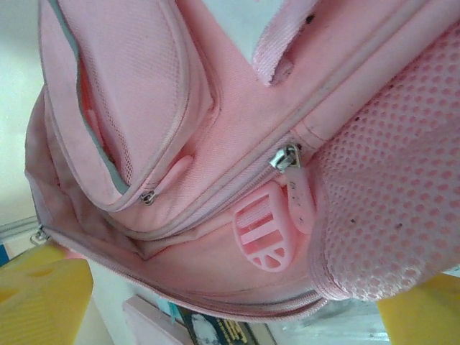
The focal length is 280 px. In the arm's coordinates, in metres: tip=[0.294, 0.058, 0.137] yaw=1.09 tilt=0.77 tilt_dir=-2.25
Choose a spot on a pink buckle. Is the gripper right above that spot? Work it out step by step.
Pink buckle: at (257, 241)
Spot straight below the gripper: (292, 232)
Gap right in the image ≈ -0.016 m
Gap up in the image ≈ -0.011 m
Image right, in the arm's axes = (cos(yaw), sin(yaw)) = (cos(1.09), sin(1.09)) = (0.462, 0.887)
Image up, in the arm's axes = (-sin(yaw), cos(yaw)) = (-0.887, 0.462)
Move = gap right × image right + gap up × image up = -0.016 × (0.462, 0.887) + (-0.011) × (-0.887, 0.462) = (0.002, -0.019) m
Target = tip + move = (0.294, 0.058) + (0.002, -0.019) = (0.296, 0.039) m
Distance to move = √(0.002² + (-0.019)²) = 0.019 m
Lined up (within 0.02 m)? 0.019 < 0.02, so yes
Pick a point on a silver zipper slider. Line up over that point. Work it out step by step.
Silver zipper slider: at (286, 157)
Spot straight below the gripper: (292, 232)
Gap right in the image ≈ -0.006 m
Gap up in the image ≈ 0.031 m
Image right, in the arm's axes = (cos(yaw), sin(yaw)) = (cos(1.09), sin(1.09)) = (0.462, 0.887)
Image up, in the arm's axes = (-sin(yaw), cos(yaw)) = (-0.887, 0.462)
Move = gap right × image right + gap up × image up = -0.006 × (0.462, 0.887) + 0.031 × (-0.887, 0.462) = (-0.030, 0.009) m
Target = tip + move = (0.294, 0.058) + (-0.030, 0.009) = (0.264, 0.067) m
Distance to move = √((-0.030)² + 0.009²) = 0.031 m
Lined up to begin with (within 0.02 m)? 0.031 ≥ 0.02, so no
